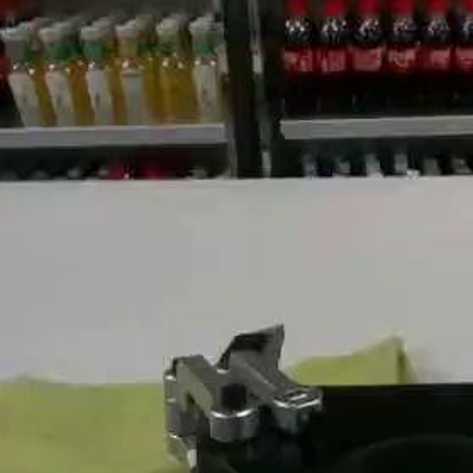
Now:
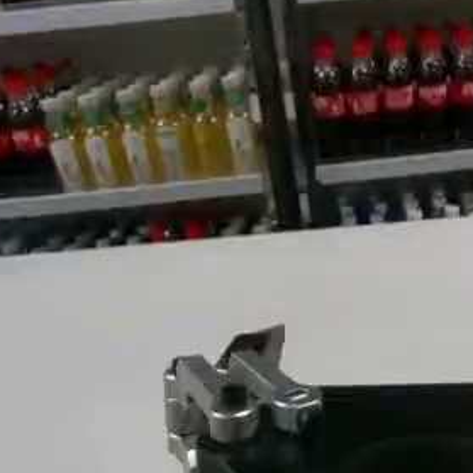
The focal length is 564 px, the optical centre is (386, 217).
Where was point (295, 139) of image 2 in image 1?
[261, 93]
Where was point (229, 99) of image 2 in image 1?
[197, 46]
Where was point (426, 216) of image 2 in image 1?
[387, 178]
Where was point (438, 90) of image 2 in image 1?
[406, 55]
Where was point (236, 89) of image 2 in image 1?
[204, 36]
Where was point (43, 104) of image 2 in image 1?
[2, 33]
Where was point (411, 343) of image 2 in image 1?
[347, 288]
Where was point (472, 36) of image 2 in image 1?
[444, 4]
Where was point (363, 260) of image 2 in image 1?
[313, 211]
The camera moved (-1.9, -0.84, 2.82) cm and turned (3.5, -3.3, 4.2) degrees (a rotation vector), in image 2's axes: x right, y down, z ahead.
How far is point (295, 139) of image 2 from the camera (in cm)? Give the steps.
In image 1: (261, 93)
Lens distortion: small
Without the rotation = (261, 93) rotated by (-3.5, 3.3, -4.2) degrees = (289, 138)
Disparity in x = 289 − 295 = -6 px, too small to triangulate
Estimated depth ≈ 104.5 cm
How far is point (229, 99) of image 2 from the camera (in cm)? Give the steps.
In image 1: (197, 46)
Lens distortion: small
Without the rotation = (197, 46) rotated by (-3.5, 3.3, -4.2) degrees = (225, 98)
Disparity in x = 225 − 229 = -4 px, too small to triangulate
Estimated depth ≈ 112.8 cm
